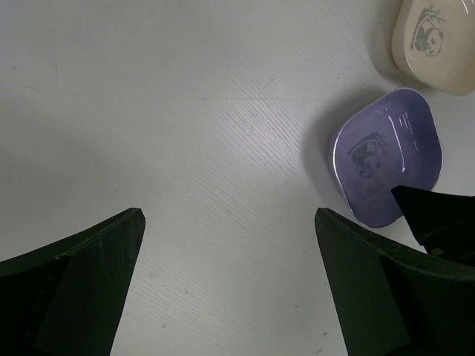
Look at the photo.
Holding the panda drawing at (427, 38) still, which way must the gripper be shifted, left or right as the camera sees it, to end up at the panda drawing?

Right

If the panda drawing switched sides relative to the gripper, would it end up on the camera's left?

Yes

